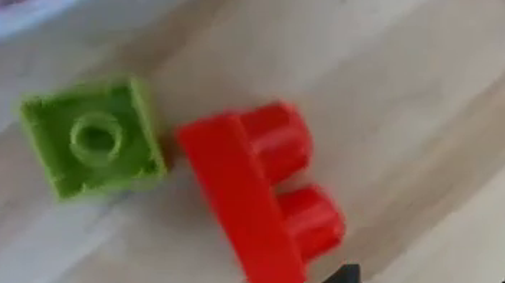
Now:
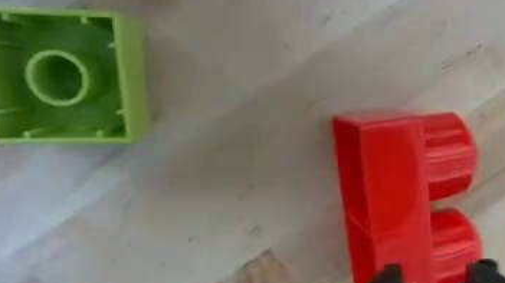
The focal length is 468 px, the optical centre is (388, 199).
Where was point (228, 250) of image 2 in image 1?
[221, 275]
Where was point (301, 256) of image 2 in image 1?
hidden
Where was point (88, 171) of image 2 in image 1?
[96, 218]
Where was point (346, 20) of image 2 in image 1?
[307, 74]
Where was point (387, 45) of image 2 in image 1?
[343, 91]
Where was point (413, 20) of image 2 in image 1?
[363, 69]
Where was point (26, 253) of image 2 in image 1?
out of view
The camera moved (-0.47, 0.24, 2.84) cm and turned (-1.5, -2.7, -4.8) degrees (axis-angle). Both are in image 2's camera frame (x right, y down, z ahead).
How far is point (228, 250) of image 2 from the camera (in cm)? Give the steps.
Match in image 1: (221, 275)
Lens distortion: small
Without the rotation = (221, 275) rotated by (1.5, 2.7, 4.8) degrees = (241, 248)
Parallax in x = 241 − 228 = 13 px
Pixels from centre = 241 − 388 = -147 px
Depth = (focal length × move right − pixels from centre × move ahead) ÷ parallax = (468 × (-0.47) − (-147) × 2.84) ÷ 13 = (-219.96 − (-417.48)) ÷ 13 = 197.52 ÷ 13 = 15.2 cm
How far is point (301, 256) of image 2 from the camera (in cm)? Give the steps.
Match in image 1: hidden, so can't triangulate
Depth by eye ≈ 16.2 cm
